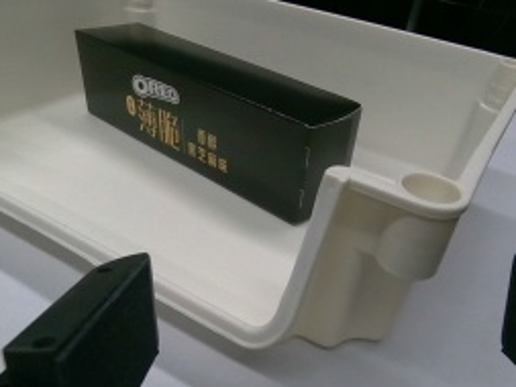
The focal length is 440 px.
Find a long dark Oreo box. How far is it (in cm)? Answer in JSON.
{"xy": [258, 129], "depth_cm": 21.8}
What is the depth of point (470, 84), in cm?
26.1
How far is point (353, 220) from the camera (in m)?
0.125
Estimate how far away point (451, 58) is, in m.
0.259
